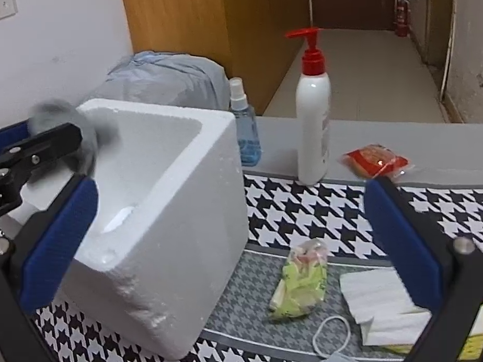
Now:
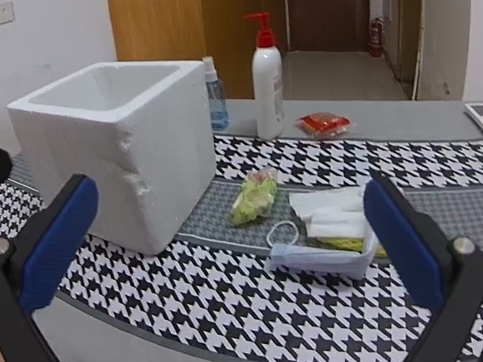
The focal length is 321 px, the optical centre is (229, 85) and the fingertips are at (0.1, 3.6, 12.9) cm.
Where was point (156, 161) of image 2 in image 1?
[172, 277]
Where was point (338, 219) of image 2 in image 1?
[401, 324]
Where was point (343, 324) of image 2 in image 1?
out of view
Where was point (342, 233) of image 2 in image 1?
[405, 339]
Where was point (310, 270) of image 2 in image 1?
out of view
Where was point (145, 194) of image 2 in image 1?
[161, 323]
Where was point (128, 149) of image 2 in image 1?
[132, 293]
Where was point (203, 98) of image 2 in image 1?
[234, 162]
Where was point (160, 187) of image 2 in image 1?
[180, 301]
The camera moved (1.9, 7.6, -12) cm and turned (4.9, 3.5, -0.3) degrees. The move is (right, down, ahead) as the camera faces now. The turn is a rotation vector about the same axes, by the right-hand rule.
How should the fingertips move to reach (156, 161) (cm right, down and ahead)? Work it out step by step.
Same point in image 1: (172, 277)
Lens distortion: too large to triangulate
Estimated depth ≈ 28.9 cm
Right of the camera ≈ -6.9 cm
Down from the camera ≈ 7.1 cm
From the fingertips = (right, down, depth) − fingertips = (-6.9, 7.1, 28.9) − (0.1, 3.6, 12.9) = (-7.0, 3.5, 16.0) cm
Between the fingers? no
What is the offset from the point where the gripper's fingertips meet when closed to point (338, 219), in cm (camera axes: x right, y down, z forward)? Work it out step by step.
Same point in image 1: (401, 324)
Lens distortion: too large to triangulate
Estimated depth ≈ 29.0 cm
Right of the camera ≈ 10.9 cm
Down from the camera ≈ 13.5 cm
From the fingertips = (right, down, depth) − fingertips = (10.9, 13.5, 29.0) − (0.1, 3.6, 12.9) = (10.8, 9.9, 16.1) cm
Between the fingers? no
